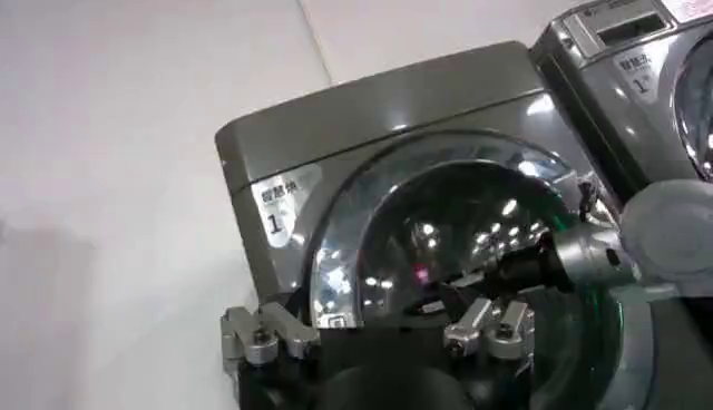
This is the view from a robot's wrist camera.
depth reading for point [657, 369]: 584 millimeters
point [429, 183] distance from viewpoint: 634 millimeters
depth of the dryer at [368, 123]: 680 millimeters
